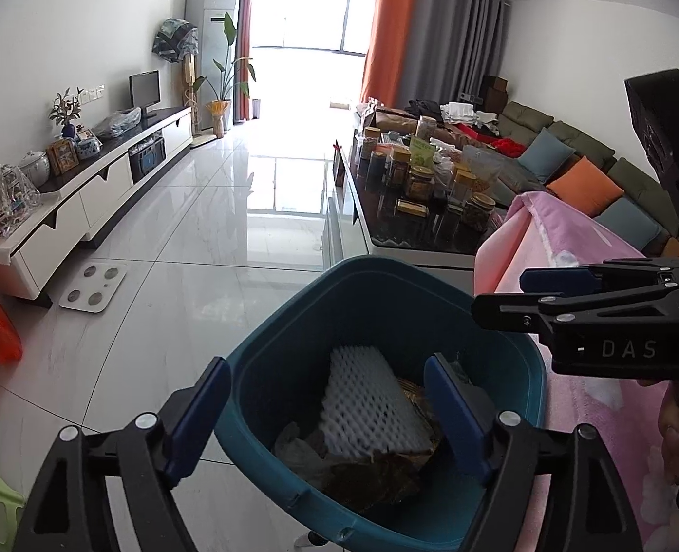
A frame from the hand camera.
depth reading for the spot at pixel <235, 164>	2.08 meters.
measured depth of the spot at pixel <205, 481>	0.52 meters.
the spot at pixel <191, 158> camera depth	2.13 meters.
